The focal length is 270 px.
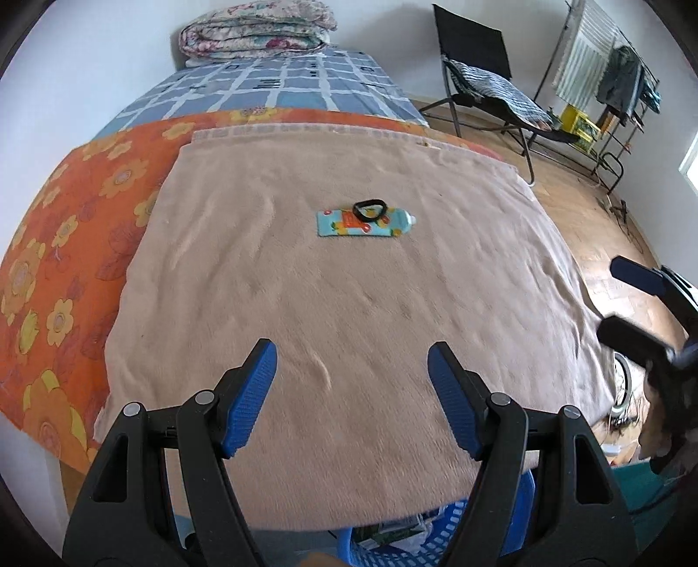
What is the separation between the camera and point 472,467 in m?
0.175

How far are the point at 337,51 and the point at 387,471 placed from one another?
1733 millimetres

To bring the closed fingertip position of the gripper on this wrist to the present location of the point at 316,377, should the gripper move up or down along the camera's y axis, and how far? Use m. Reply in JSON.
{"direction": "down", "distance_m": 0.046}

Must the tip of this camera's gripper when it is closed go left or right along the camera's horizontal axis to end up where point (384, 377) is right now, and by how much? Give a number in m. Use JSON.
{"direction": "right", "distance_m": 0.029}

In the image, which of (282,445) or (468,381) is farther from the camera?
(282,445)

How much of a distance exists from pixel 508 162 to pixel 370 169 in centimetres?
138.9

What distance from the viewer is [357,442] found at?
17.8cm

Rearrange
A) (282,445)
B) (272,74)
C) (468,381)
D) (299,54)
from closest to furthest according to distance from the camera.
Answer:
1. (468,381)
2. (282,445)
3. (272,74)
4. (299,54)

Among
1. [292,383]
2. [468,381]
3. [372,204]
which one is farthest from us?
[372,204]

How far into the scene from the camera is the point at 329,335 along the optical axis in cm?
22.1

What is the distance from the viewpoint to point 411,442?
184mm

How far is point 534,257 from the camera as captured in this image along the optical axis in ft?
1.093

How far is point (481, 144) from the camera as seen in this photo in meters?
1.332

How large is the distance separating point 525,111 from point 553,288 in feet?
3.583

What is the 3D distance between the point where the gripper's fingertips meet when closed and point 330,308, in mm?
106

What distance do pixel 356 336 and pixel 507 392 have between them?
0.166 meters

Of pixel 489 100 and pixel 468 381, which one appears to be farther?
pixel 489 100

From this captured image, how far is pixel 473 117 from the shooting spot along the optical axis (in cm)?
159.4

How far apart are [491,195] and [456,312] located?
253 mm

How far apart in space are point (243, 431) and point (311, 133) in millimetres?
423

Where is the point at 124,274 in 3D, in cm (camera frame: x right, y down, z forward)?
(-25.5, -0.1, 22.5)

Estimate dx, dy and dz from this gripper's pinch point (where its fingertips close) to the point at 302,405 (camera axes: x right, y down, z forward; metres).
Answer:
(-0.037, 0.065, 0.056)

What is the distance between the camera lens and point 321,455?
0.552 feet

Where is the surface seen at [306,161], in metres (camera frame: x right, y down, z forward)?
(-0.061, -0.157, 0.344)

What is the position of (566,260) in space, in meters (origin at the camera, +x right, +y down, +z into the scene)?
(0.382, -0.027, 0.361)

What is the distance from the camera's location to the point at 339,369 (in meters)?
0.207

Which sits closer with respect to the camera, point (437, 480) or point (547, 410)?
point (437, 480)
